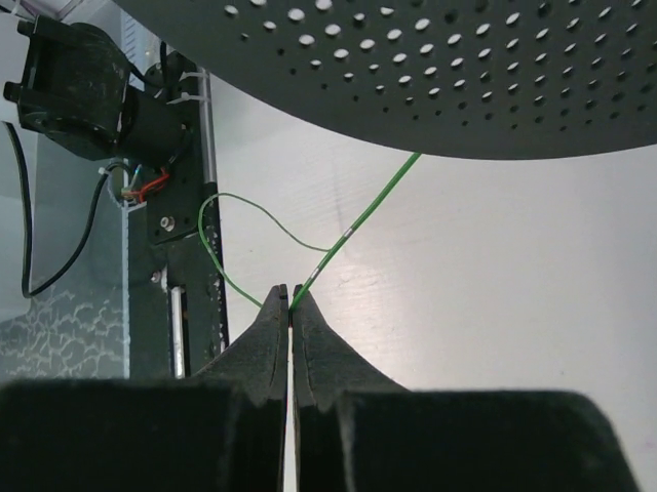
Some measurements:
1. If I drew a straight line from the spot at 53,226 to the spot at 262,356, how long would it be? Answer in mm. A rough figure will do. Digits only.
546
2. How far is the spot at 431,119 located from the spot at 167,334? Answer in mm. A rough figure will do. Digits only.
362
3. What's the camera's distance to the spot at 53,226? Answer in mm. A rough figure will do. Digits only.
522
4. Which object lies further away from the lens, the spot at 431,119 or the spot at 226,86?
spot at 226,86
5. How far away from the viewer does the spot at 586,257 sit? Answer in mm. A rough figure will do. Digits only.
247
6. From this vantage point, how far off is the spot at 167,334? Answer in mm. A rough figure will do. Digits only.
388
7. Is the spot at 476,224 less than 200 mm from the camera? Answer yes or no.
no
